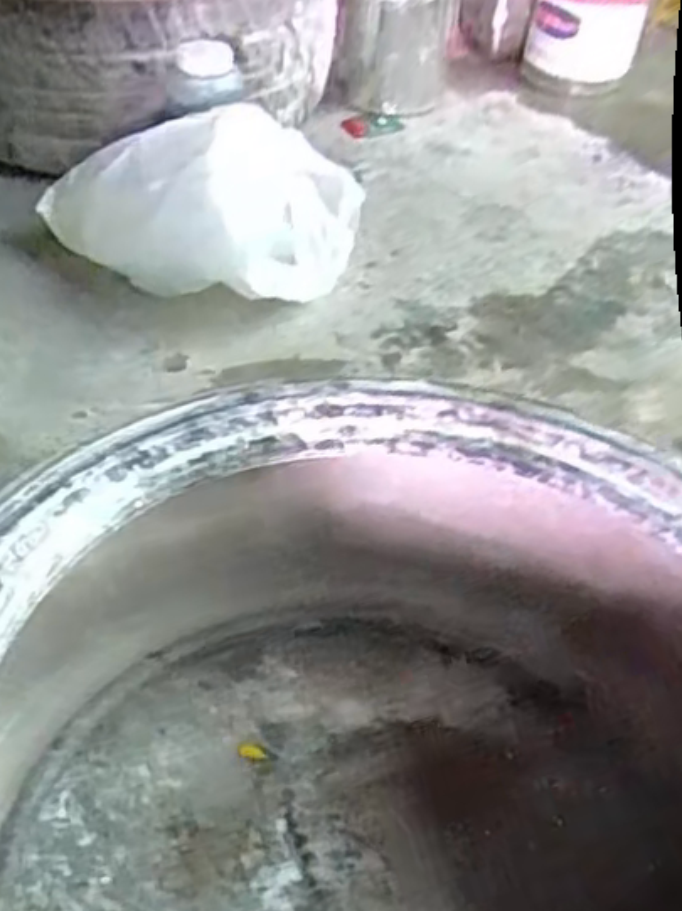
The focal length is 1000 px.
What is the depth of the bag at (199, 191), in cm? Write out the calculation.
Endpoints: (37, 203), (360, 222)
Real span ~ 35.6 cm
Span in the image = sqrt((360 - 37)**2 + (222 - 203)**2) = 324 px
Depth = focal length * real span / span in the image = 1000 * 35.6 / 324 = 109.9 cm
